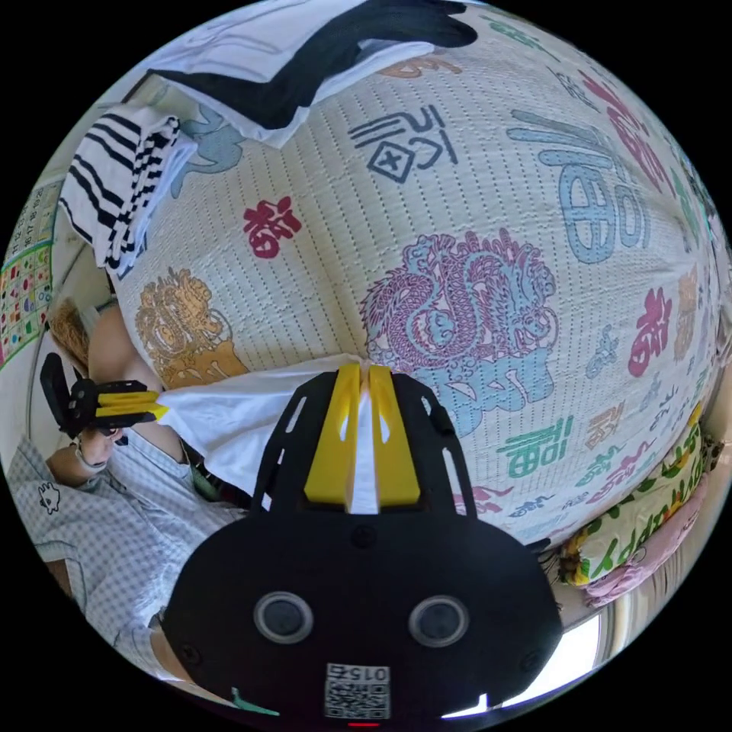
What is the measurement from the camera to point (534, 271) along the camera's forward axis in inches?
4.34

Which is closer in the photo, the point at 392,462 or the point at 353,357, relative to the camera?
the point at 392,462

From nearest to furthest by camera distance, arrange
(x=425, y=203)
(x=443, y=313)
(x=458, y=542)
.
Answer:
1. (x=458, y=542)
2. (x=425, y=203)
3. (x=443, y=313)

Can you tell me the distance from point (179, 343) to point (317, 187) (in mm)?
205

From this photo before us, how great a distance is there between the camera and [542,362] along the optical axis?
0.144m

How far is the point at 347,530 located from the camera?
45 millimetres

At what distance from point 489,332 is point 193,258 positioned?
244mm

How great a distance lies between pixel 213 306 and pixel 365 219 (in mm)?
143

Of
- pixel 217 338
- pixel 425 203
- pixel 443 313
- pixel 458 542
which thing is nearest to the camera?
pixel 458 542

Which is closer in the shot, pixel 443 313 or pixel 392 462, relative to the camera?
pixel 392 462

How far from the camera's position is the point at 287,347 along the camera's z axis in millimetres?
159

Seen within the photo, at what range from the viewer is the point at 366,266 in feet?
0.412

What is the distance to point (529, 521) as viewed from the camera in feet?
0.864

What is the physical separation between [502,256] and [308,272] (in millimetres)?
129

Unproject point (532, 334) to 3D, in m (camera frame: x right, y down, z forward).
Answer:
(0.125, -0.028, 0.133)

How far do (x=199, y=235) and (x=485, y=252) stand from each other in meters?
0.214

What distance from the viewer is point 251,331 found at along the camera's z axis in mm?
157

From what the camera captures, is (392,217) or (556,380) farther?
(556,380)

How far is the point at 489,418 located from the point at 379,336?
0.423 feet

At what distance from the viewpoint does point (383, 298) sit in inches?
5.27

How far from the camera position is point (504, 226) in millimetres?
100

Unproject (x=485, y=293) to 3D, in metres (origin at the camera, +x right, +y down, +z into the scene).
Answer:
(0.078, -0.051, 0.124)

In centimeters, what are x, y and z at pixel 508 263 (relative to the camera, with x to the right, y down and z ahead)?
(9.2, -7.0, 11.2)
